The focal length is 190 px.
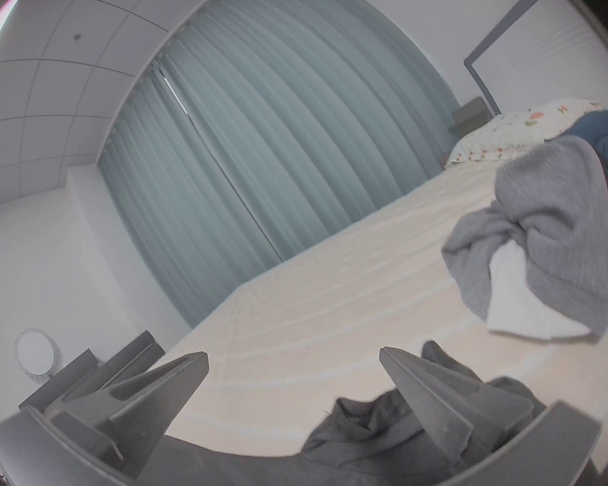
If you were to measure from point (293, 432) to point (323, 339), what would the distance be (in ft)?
0.469

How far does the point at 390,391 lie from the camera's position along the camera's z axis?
13.1 centimetres

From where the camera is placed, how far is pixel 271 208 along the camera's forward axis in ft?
4.575

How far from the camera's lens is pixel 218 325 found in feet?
2.183

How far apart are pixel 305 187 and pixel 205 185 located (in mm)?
847

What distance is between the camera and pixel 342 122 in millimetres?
1144

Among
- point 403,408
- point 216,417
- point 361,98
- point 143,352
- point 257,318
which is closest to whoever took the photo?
point 403,408

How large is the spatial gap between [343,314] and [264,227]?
3.978ft

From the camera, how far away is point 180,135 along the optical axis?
1.355 m

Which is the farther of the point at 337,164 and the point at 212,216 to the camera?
the point at 212,216

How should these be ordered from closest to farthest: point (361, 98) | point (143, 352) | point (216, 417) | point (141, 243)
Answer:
point (216, 417), point (361, 98), point (143, 352), point (141, 243)

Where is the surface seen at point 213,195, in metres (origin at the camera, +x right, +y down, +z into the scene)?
(-0.745, -0.407, 1.466)

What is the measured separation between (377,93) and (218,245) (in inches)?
67.07

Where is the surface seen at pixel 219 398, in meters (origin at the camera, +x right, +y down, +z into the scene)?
(-0.140, 0.261, 0.242)

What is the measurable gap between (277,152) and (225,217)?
0.674 metres

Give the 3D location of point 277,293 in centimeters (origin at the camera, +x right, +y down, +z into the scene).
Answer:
(-9.0, 17.3, 63.5)

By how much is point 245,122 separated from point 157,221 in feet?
4.396

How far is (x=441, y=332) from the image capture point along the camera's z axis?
0.164 metres

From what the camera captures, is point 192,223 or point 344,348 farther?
point 192,223

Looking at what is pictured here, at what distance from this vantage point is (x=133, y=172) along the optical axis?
1.537m

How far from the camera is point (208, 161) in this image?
1.383 metres

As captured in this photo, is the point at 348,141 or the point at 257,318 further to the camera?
the point at 348,141

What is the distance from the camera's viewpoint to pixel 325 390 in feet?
0.589
